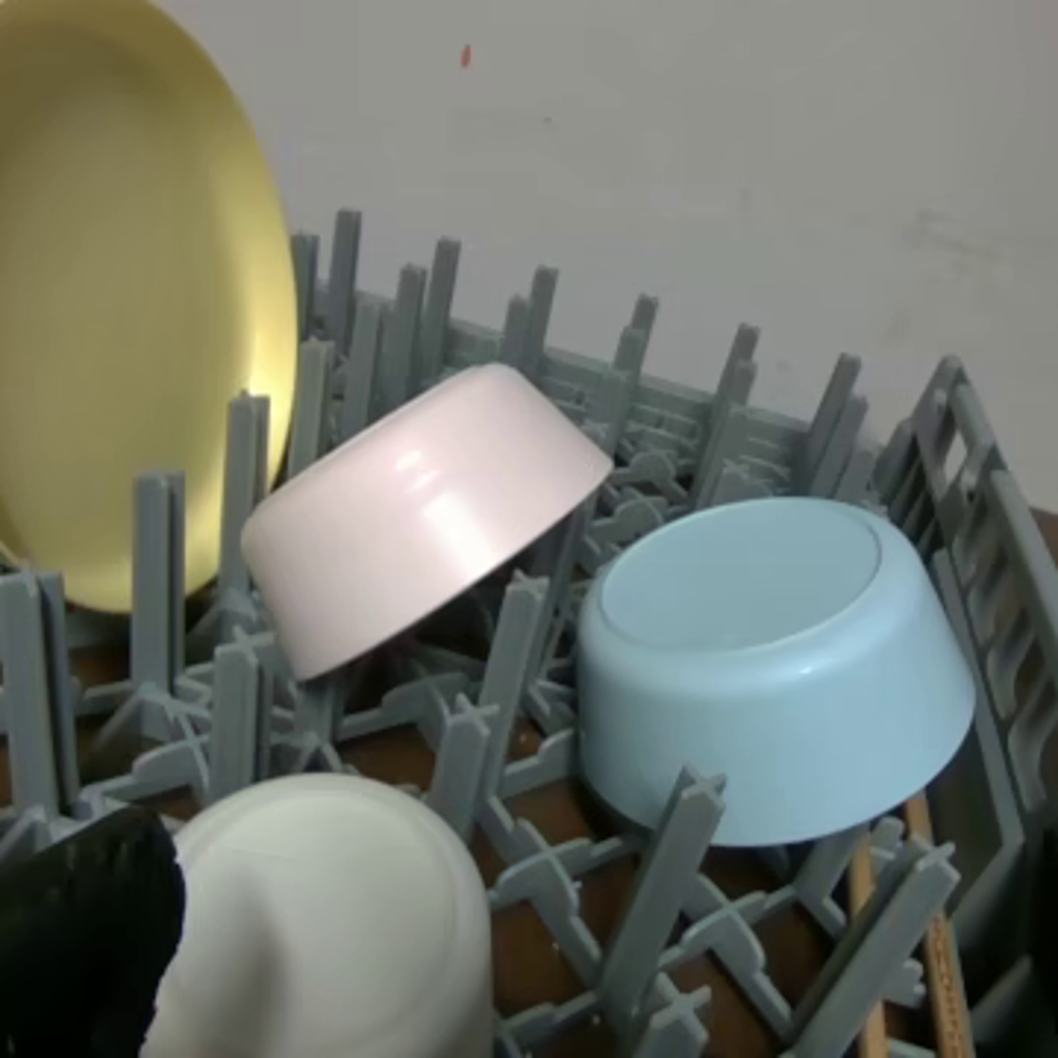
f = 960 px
The way the yellow plate at x=77, y=292 must go, vertically in the frame, to land at the light blue bowl at x=771, y=659 is down.
The light blue bowl at x=771, y=659 lies, in relation to the yellow plate at x=77, y=292, on the right side of it in the image.
